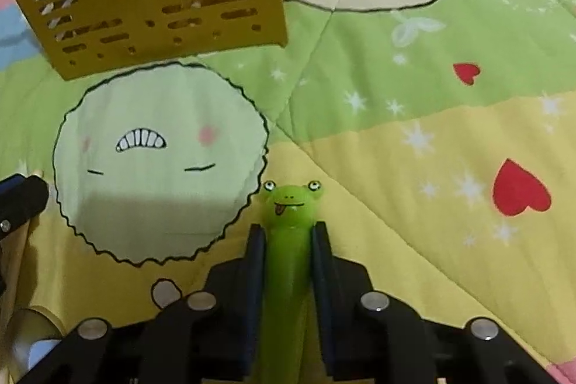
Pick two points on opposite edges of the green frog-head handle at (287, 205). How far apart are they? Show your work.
Physical size ≈ 1.8 cm
Edge pixels: (264, 205), (317, 205)
Size in pixels = 317 - 264 = 53 px
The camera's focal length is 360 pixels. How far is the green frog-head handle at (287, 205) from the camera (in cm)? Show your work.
Distance = focal length * physical size / size in pixels = 360 * 1.8 / 53 = 12.2 cm
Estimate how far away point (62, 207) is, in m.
0.144
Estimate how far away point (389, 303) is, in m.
0.073
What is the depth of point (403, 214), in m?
0.127
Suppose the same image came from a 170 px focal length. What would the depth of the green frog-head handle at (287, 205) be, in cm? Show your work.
Distance = focal length * physical size / size in pixels = 170 * 1.8 / 53 = 5.8 cm
